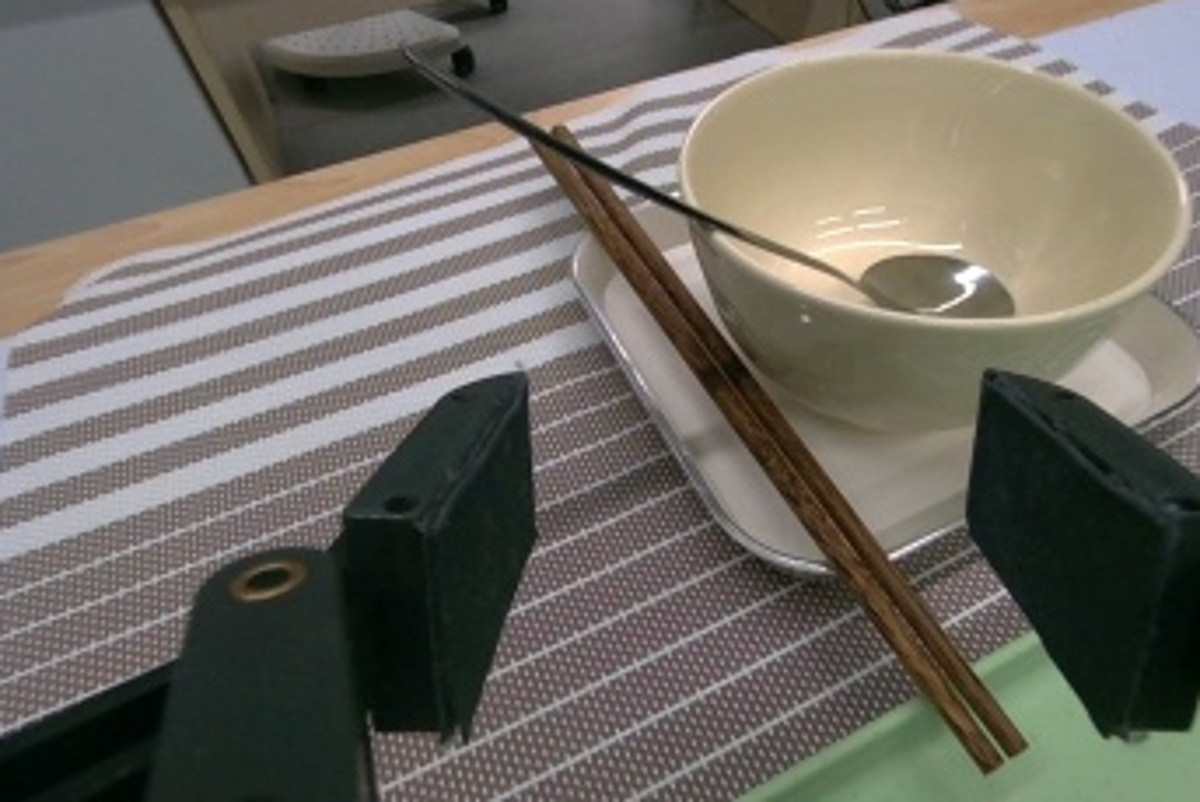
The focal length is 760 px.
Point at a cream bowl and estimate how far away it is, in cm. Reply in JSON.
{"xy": [872, 155], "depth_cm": 23.5}
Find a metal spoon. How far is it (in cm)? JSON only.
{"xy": [918, 285], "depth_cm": 22.9}
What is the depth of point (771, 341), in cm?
17.8
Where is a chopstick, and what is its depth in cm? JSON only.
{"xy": [872, 579], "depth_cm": 16.2}
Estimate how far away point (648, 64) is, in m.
1.661
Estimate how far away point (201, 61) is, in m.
1.087
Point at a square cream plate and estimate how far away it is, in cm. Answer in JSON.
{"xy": [900, 474], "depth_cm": 20.2}
